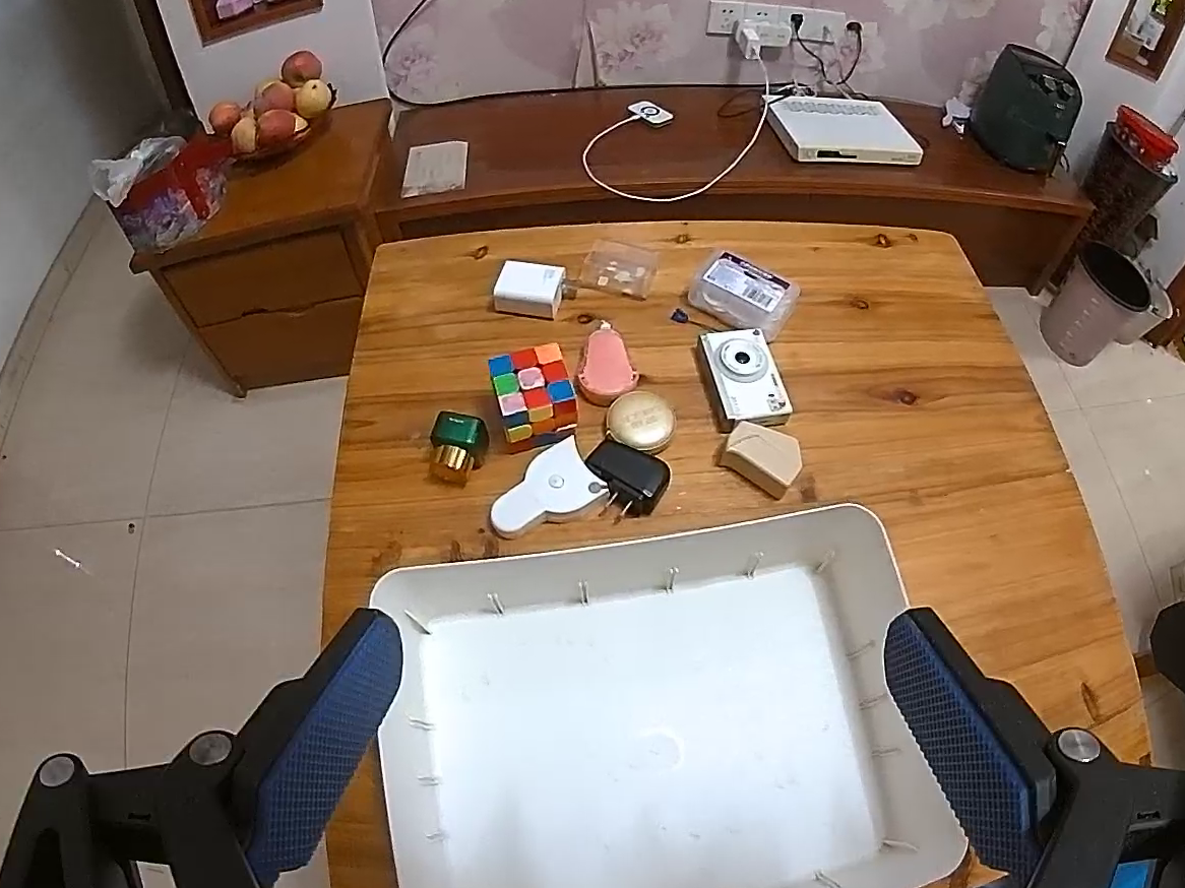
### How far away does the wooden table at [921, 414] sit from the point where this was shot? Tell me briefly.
It's roughly 20.3 inches from the lens.

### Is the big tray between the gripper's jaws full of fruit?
No, it's empty.

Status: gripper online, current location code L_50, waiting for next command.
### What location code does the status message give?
The status message gives the location code L_50.

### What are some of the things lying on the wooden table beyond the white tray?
There is a colourful puzzle cube, a white camera, a black plug adapter, a green bottle with a gold cap, a round gold case and a pink teardrop-shaped item, among other things.

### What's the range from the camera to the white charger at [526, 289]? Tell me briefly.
The camera is 20.7 inches from the white charger at [526, 289].

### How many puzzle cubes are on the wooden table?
There is one puzzle cube on the wooden table.

